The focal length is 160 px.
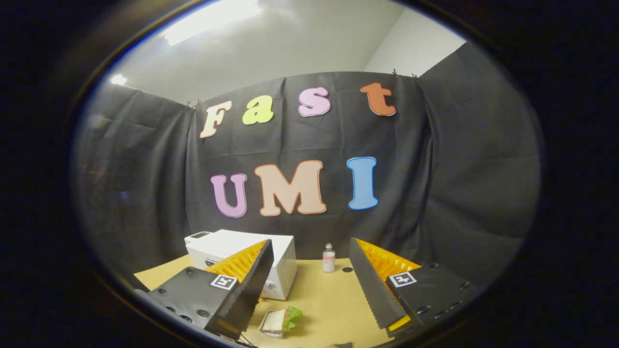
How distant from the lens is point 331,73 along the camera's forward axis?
81.7 centimetres

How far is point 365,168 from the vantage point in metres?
0.775

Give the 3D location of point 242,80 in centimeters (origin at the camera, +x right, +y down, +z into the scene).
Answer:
(-93.4, -150.5, 155.7)

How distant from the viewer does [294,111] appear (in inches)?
33.51

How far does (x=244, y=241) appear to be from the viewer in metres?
0.615

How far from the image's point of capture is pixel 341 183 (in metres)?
0.799

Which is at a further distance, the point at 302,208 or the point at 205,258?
the point at 302,208

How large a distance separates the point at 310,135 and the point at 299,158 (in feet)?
0.523

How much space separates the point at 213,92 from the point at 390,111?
2256 millimetres

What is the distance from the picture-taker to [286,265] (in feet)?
1.750

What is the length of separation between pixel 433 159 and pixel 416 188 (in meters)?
0.209

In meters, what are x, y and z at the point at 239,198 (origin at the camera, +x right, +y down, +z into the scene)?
(-0.437, 0.148, 0.875)

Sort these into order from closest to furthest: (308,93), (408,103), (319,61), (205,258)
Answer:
(205,258) → (408,103) → (308,93) → (319,61)

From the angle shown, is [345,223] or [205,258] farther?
[345,223]

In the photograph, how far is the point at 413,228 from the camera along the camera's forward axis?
29.23 inches

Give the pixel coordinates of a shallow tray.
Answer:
(273,334)

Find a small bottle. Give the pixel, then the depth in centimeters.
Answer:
[329,257], 68.5 centimeters

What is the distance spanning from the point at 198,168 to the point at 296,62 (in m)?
1.838

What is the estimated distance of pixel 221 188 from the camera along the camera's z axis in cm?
89.1
